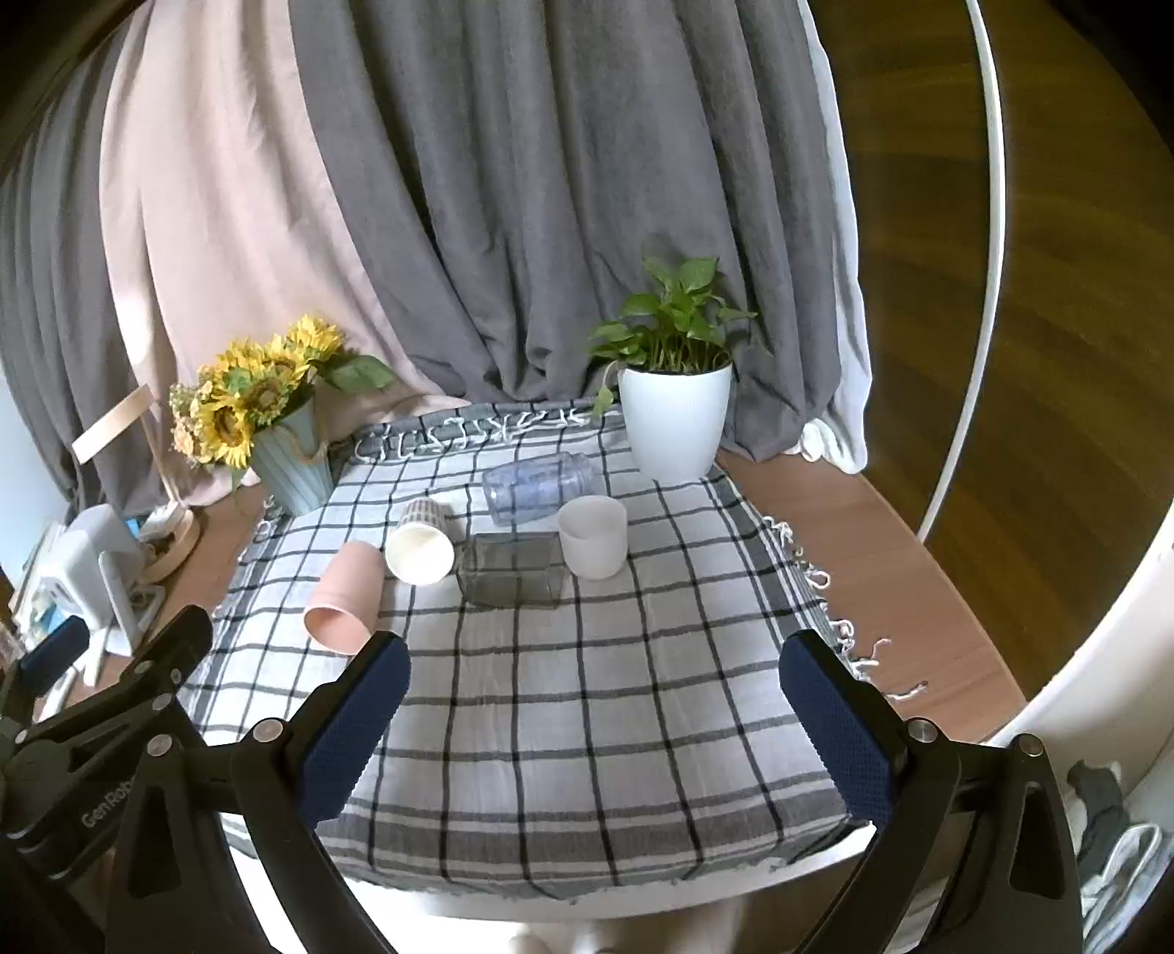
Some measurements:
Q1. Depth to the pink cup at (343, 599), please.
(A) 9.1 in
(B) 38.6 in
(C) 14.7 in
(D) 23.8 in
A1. (C)

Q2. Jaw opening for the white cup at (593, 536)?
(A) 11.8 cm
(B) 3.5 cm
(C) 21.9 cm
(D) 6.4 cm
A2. (D)

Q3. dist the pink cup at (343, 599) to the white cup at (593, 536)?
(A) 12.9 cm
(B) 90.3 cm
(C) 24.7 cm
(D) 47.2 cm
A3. (C)

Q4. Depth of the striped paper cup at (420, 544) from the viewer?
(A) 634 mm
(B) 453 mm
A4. (B)

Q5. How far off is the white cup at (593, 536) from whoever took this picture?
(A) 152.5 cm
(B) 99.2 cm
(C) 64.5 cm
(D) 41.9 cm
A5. (D)

